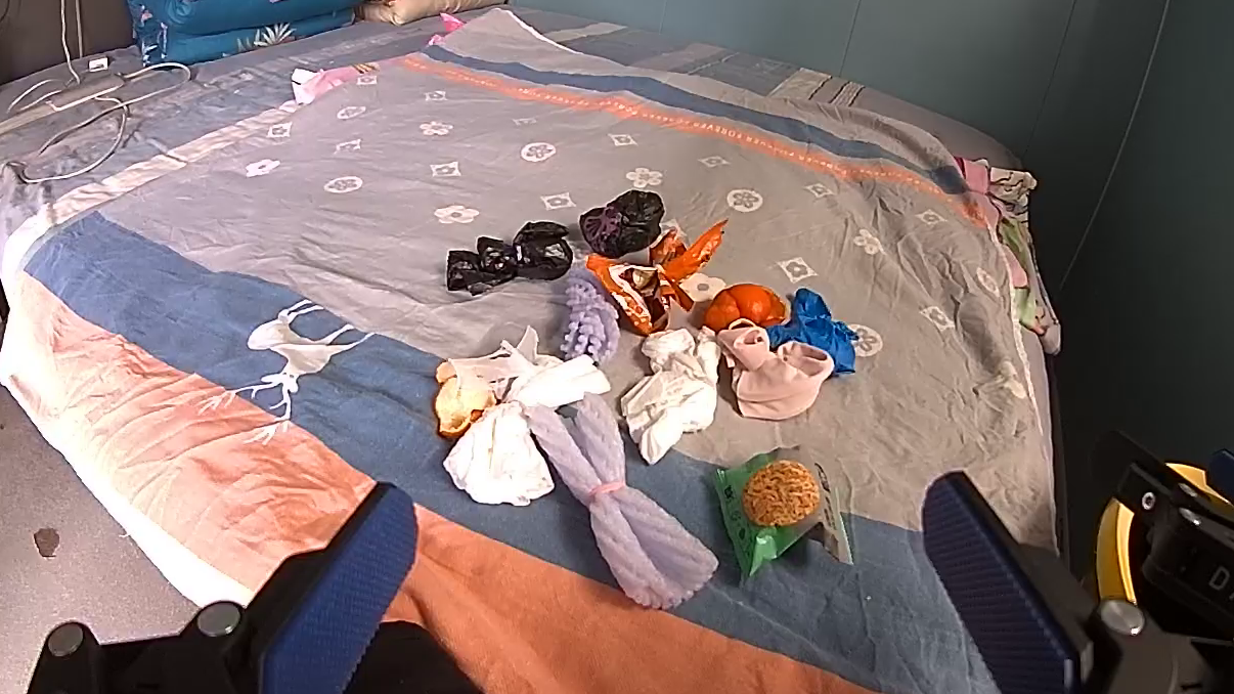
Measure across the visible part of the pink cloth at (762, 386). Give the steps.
Real size ≈ 5.4 cm
Endpoints: (752, 417), (776, 350)
Apparent size = √((776 − 752)² + (417 − 350)²) = 71 px
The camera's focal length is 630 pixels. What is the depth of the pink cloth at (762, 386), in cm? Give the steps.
Distance = focal length × real size / apparent size = 630 × 5.4 / 71 = 47.9 cm
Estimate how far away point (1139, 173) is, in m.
1.27
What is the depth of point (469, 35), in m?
1.14
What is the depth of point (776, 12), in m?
1.74
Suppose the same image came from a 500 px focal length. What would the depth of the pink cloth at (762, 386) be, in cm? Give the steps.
Distance = focal length × real size / apparent size = 500 × 5.4 / 71 = 38.0 cm
